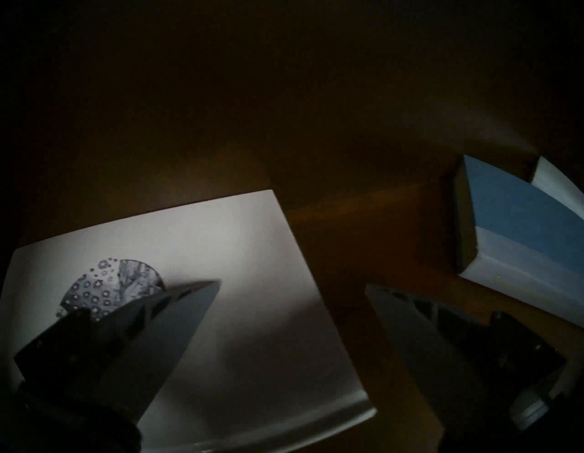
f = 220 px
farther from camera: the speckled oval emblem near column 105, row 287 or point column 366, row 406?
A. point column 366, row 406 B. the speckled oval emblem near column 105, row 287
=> B
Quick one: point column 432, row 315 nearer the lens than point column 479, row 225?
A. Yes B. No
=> A
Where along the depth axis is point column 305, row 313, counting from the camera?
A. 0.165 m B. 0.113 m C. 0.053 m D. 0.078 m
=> B
